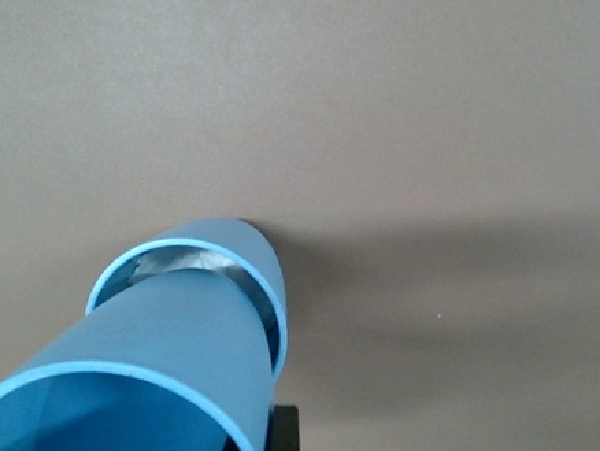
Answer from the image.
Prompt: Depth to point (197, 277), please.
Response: 19.0 cm

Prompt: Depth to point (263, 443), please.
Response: 13.1 cm

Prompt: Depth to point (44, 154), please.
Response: 29.9 cm

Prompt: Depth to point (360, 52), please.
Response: 28.6 cm

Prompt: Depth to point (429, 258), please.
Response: 30.3 cm

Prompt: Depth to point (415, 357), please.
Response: 31.3 cm

